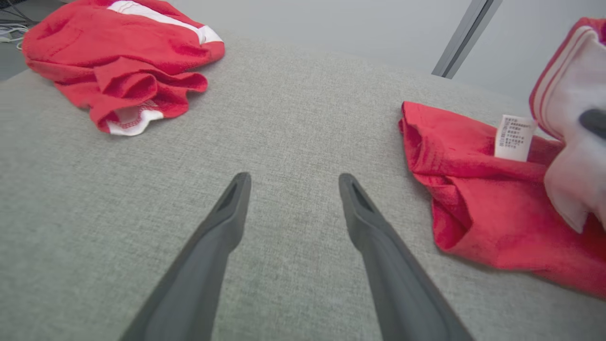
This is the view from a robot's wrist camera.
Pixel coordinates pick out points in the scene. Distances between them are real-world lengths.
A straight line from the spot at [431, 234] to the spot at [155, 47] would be eleven inches long.
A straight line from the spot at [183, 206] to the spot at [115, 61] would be six inches long.
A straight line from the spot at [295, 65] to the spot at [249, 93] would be four inches long.
